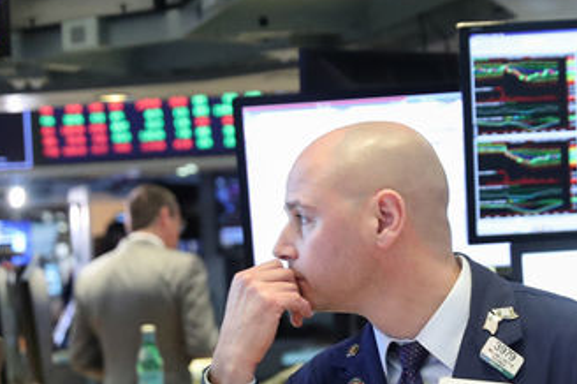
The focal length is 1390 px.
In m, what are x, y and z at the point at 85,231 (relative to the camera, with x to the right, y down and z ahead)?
(-1.80, 0.35, 12.53)

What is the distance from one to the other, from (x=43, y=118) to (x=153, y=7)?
140 cm

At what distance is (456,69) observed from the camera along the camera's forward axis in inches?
150

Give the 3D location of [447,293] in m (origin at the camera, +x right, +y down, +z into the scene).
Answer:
(0.21, 0.14, 1.86)

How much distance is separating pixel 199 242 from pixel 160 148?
3368mm

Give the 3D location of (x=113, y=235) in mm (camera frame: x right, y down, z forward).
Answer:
(-1134, 282, 9153)

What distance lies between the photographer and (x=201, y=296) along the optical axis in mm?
5606

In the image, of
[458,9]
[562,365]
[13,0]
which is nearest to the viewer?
[562,365]

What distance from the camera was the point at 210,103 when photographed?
7.79 metres

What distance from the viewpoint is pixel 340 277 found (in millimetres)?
1851

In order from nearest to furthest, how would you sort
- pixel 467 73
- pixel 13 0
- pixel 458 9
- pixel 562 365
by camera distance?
pixel 562 365 < pixel 467 73 < pixel 458 9 < pixel 13 0

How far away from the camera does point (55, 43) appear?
764 cm

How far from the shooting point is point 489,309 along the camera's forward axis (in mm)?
1831

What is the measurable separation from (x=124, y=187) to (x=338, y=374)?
1113 centimetres

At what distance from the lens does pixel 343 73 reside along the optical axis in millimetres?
3420

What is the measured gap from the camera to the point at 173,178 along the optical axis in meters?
11.6

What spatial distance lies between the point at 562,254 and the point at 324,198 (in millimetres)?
1046

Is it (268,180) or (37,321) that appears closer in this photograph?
(268,180)

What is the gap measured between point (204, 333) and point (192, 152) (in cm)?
230

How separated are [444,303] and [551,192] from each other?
1.02 meters

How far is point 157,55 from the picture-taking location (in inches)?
314

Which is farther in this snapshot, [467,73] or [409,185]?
[467,73]
